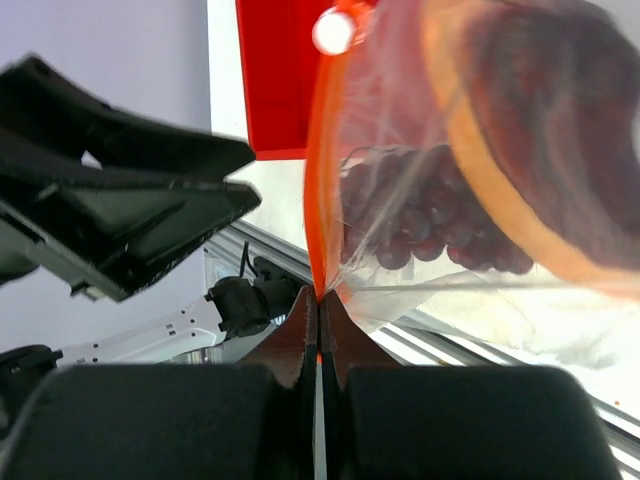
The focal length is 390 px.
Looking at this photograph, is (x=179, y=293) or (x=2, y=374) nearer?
(x=2, y=374)

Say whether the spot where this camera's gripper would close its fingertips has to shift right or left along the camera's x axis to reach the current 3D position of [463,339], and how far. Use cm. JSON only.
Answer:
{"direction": "right", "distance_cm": 16.1}

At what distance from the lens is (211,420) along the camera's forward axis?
0.032m

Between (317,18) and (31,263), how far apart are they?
446 millimetres

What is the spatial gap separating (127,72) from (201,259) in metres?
0.406

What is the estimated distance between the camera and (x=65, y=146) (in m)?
0.208

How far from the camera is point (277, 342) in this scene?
0.092m

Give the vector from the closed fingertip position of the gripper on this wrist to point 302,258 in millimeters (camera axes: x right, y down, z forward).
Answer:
(-33, 4, 485)

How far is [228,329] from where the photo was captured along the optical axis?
21.56 inches

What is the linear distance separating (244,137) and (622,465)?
0.650 meters

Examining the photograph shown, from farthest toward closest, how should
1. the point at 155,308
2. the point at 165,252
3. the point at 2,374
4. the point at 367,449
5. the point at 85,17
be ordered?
the point at 155,308, the point at 85,17, the point at 2,374, the point at 165,252, the point at 367,449

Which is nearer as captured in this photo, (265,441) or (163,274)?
(265,441)

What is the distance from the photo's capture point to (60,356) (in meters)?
0.451

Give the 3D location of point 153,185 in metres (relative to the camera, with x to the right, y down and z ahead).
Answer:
(-0.077, -0.027, 0.176)

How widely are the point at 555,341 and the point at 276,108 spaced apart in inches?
16.90

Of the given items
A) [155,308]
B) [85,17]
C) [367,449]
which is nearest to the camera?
[367,449]

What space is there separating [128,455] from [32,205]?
0.173 m

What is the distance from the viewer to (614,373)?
33.7 centimetres

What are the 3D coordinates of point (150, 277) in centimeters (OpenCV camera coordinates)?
(-8.9, 1.7, 19.9)

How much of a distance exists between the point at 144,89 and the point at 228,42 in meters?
0.175

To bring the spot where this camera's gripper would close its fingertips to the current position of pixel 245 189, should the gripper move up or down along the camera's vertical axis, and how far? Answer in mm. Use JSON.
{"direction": "up", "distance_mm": 46}

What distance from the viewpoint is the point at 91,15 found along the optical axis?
605 mm

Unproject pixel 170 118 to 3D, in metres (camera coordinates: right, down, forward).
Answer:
(-0.290, -0.238, 0.736)

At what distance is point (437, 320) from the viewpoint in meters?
0.461

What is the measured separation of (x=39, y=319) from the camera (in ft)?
2.229

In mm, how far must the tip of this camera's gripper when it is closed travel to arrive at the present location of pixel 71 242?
115
